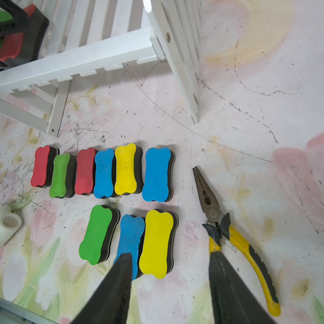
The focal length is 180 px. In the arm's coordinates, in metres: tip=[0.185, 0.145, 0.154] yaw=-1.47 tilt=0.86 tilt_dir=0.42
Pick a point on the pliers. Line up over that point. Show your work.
Pliers: at (242, 247)
Spot straight below the gripper: (209, 242)
Offset right in the picture ≈ 0.038 m
Offset up in the picture ≈ -0.002 m
Picture right, in the arm's axes = (cos(yaw), sin(yaw)) = (cos(-1.47), sin(-1.47)) = (0.101, -0.995)
Picture up, in the arm's axes = (-sin(yaw), cos(yaw)) = (0.995, 0.101)
Move = offset right · picture right + offset up · picture up = 0.038 · (0.101, -0.995) + (-0.002) · (0.995, 0.101) = (0.002, -0.038) m
Target = tip + move = (0.185, 0.145) + (0.002, -0.038) = (0.187, 0.107) m
Distance to move = √(0.002² + (-0.038)²) = 0.038 m
Lined up already (within 0.02 m)? 0.038 ≥ 0.02, so no
